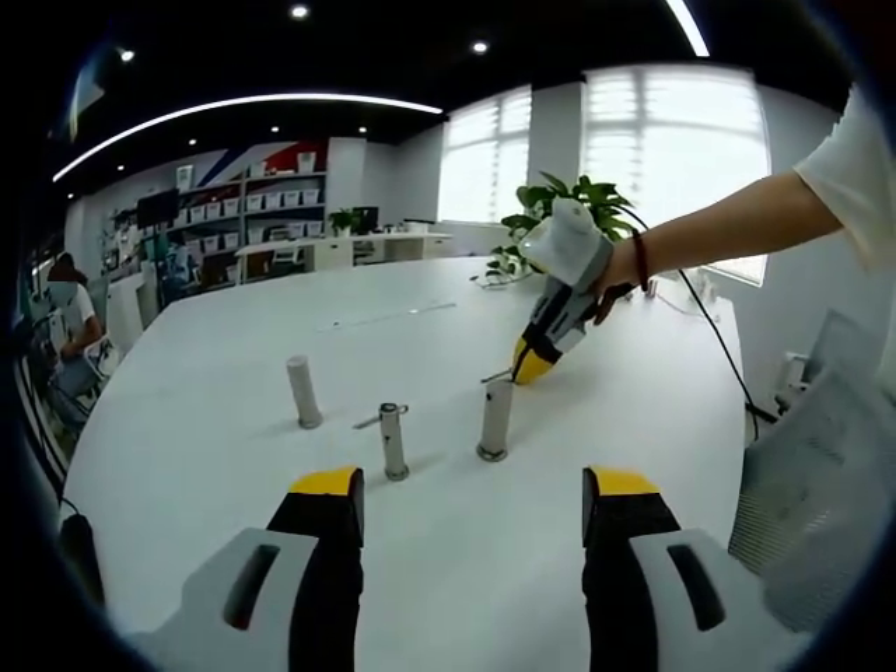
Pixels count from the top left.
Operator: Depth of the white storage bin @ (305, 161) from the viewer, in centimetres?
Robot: 406.5 cm
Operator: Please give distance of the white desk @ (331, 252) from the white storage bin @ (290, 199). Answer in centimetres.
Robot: 266.0 cm
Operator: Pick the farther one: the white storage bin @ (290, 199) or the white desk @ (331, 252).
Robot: the white storage bin
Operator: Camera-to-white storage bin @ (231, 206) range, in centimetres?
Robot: 340.1 cm
